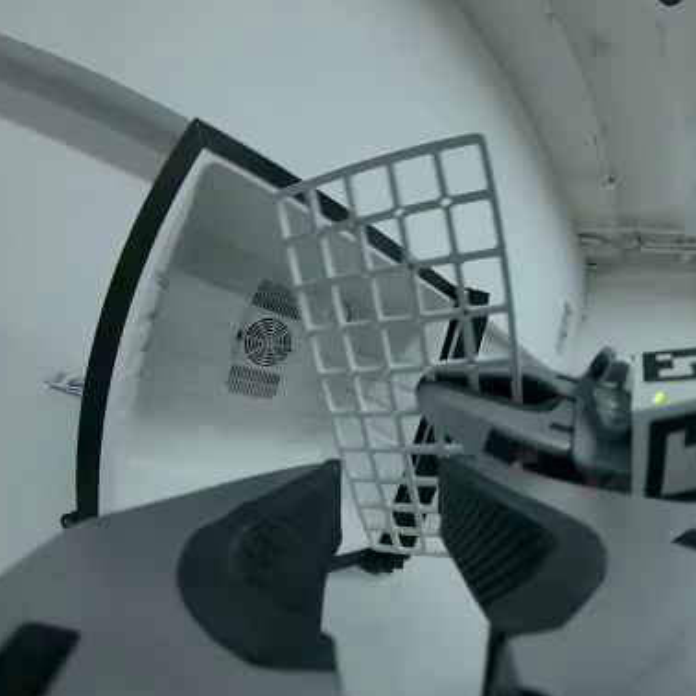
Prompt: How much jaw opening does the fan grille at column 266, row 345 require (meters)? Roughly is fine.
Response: 0.08 meters

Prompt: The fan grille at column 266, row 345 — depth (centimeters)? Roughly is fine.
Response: 44 centimeters

